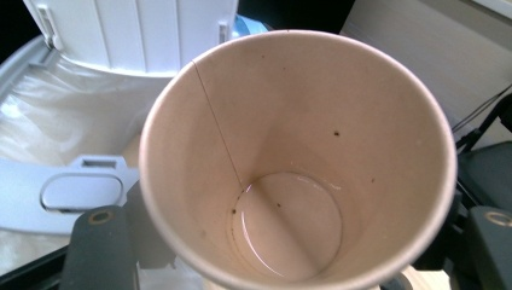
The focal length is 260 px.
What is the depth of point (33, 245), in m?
0.151
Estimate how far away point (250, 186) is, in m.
0.176
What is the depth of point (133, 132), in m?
0.346
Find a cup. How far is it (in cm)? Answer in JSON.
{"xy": [289, 150], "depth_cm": 16.3}
